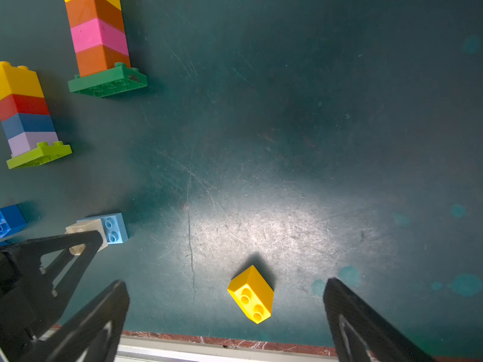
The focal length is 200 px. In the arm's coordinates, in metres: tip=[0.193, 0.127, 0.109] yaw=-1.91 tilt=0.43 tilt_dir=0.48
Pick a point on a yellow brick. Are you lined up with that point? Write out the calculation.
Yellow brick: at (250, 290)
Where the gripper would land: (257, 217)
Offset right in the image ≈ 0.001 m
Offset up in the image ≈ -0.053 m
Image right, in the arm's axes = (cos(yaw), sin(yaw)) = (cos(-1.91), sin(-1.91)) = (-0.333, -0.943)
Image up, in the arm's axes = (-sin(yaw), cos(yaw)) = (0.943, -0.333)
Move = offset right × image right + offset up × image up = 0.001 × (-0.333, -0.943) + (-0.053) × (0.943, -0.333) = (-0.050, 0.017) m
New position = tip + move = (0.193, 0.127) + (-0.050, 0.017) = (0.143, 0.144) m
Length of the move = √((-0.050)² + 0.017²) = 0.053 m
Lined up (within 0.02 m)? 0.053 ≥ 0.02, so no
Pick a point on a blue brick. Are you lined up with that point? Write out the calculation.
Blue brick: at (6, 220)
Where the gripper would land: (257, 217)
Offset right in the image ≈ -0.339 m
Offset up in the image ≈ -0.039 m
Image right, in the arm's axes = (cos(yaw), sin(yaw)) = (cos(-1.91), sin(-1.91)) = (-0.333, -0.943)
Image up, in the arm's axes = (-sin(yaw), cos(yaw)) = (0.943, -0.333)
Move = offset right × image right + offset up × image up = -0.339 × (-0.333, -0.943) + (-0.039) × (0.943, -0.333) = (0.076, 0.333) m
New position = tip + move = (0.193, 0.127) + (0.076, 0.333) = (0.269, 0.460) m
Length of the move = √(0.076² + 0.333²) = 0.342 m
Lined up (within 0.02 m)? 0.342 ≥ 0.02, so no
